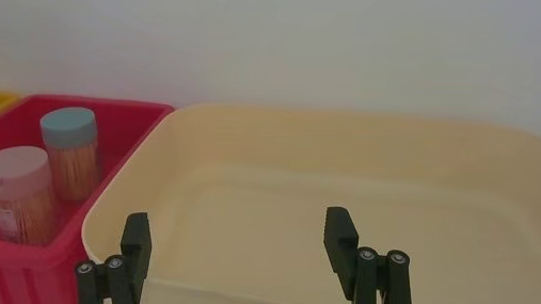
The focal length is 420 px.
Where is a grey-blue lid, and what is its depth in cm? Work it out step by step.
Pixel: (69, 128)
Edge pixels: (42, 132), (95, 123)
Apparent size = sqrt((95 - 42)^2 + (132 - 123)^2) = 54 px
Physical size ≈ 4.6 cm
Depth = focal length * physical size / apparent size = 420 * 4.6 / 54 = 35.8 cm
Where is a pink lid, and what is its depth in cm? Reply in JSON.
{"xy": [15, 173], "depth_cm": 30.3}
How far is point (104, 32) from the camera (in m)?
0.464
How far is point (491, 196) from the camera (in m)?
0.402
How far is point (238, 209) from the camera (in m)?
0.400
